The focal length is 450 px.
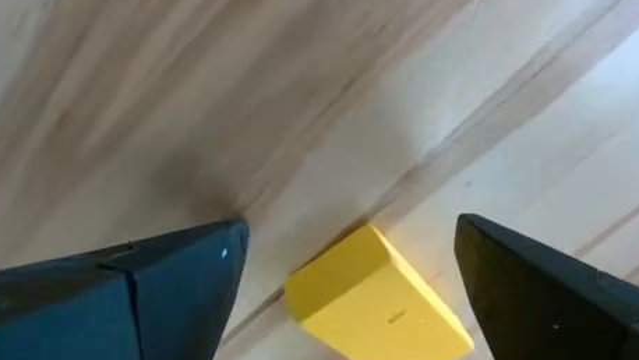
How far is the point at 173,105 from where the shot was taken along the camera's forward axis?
83 mm

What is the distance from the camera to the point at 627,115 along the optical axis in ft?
0.377

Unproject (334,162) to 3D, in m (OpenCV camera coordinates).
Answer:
(0.003, -0.004, 0.100)

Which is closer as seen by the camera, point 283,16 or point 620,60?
point 283,16

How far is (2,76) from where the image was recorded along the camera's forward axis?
72 millimetres

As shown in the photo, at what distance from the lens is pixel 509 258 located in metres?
0.085

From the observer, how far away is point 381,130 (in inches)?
3.87

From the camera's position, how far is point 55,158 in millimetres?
83

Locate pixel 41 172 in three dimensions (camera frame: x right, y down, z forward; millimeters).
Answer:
(-53, -1, 84)

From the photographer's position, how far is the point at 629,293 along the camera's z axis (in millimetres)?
69

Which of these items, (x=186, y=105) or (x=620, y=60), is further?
(x=620, y=60)

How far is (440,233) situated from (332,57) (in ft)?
0.191

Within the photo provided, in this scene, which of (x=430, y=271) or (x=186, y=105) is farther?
(x=430, y=271)

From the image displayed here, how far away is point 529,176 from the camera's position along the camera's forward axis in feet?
0.380

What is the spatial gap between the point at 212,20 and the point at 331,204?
51 millimetres

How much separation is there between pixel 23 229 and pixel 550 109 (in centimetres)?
11.9

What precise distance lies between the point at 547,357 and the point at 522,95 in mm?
56

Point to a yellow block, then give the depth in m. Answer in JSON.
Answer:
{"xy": [381, 311], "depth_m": 0.115}
